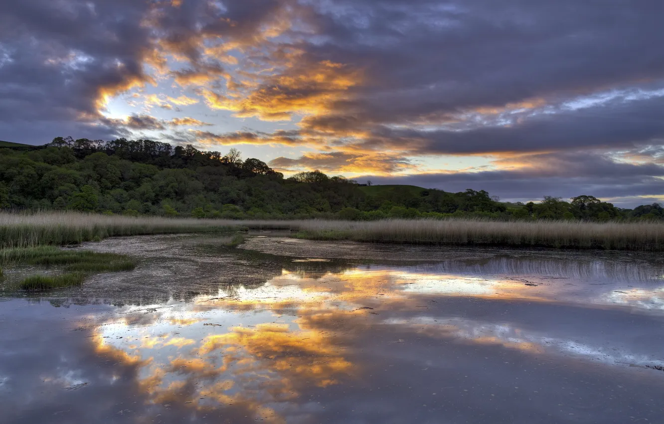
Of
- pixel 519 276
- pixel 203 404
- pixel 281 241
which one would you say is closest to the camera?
pixel 203 404

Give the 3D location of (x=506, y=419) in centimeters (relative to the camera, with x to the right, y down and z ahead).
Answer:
(132, 157, 296)

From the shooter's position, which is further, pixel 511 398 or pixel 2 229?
pixel 2 229

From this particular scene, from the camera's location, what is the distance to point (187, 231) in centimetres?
3111

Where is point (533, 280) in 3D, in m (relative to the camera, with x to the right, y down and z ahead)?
(4.77, 1.62, 9.24)

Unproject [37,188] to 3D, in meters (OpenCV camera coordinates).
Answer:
(-34.13, -2.74, 45.16)

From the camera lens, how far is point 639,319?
571 cm

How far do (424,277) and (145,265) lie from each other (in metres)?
7.62

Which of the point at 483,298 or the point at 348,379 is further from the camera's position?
the point at 483,298

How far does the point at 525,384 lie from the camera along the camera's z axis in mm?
3545

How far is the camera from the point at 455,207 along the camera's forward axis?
166 ft

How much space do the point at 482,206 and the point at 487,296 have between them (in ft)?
136

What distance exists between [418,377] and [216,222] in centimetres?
3807

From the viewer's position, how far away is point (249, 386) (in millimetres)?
3406

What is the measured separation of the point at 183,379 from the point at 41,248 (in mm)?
11531

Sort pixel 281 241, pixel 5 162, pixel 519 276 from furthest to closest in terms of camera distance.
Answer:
pixel 5 162 → pixel 281 241 → pixel 519 276

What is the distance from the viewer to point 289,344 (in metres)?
4.46

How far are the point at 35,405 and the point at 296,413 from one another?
80.7 inches

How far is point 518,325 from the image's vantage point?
540 centimetres

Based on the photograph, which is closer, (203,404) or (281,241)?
(203,404)

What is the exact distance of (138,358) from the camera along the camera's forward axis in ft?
13.1

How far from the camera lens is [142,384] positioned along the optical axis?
3416 millimetres

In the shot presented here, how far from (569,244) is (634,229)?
2.71 m
